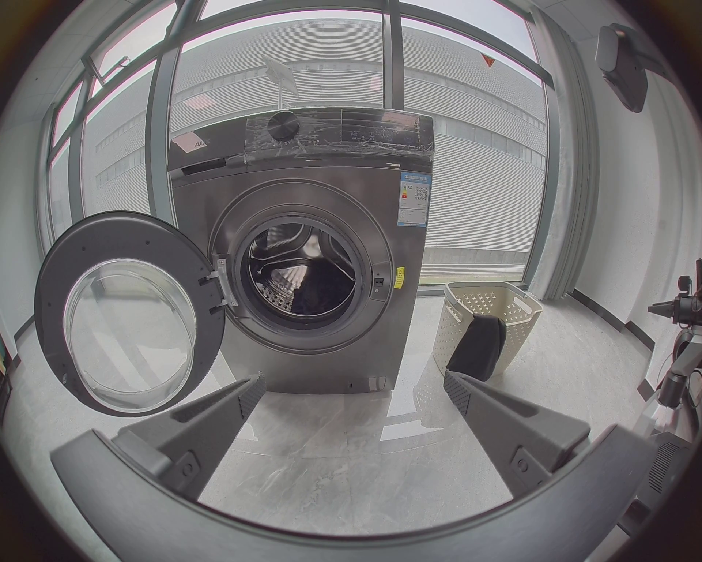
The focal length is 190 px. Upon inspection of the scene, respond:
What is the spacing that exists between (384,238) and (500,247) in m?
1.484

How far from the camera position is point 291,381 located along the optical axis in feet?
1.935

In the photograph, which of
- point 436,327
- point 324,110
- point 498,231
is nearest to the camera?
point 324,110

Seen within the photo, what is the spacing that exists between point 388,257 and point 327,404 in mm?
557

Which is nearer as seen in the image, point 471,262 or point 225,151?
point 225,151

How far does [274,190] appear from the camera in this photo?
13.60 inches

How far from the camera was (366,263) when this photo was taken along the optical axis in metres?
0.430

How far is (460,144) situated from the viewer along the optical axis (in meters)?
0.961

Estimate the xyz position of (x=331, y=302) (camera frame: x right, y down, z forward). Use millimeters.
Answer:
(-65, 73, 620)

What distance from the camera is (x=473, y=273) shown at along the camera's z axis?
138.1 cm

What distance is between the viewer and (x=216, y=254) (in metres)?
0.399

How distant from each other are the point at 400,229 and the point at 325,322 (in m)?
0.316

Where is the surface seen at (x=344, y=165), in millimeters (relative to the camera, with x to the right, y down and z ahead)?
(-12, -219, 328)

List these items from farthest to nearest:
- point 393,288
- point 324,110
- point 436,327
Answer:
1. point 436,327
2. point 393,288
3. point 324,110

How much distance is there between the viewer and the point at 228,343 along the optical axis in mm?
510

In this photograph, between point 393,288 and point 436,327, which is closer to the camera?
point 393,288

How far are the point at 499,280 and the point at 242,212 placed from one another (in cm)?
191.4

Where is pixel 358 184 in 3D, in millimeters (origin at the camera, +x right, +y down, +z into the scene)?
(15, -187, 346)

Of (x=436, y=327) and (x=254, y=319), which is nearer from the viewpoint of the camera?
(x=254, y=319)

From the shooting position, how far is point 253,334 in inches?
19.74

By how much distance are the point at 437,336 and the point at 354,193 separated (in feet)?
2.265

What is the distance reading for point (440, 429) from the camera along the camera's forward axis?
0.501 meters

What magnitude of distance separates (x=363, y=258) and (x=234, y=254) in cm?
29.9
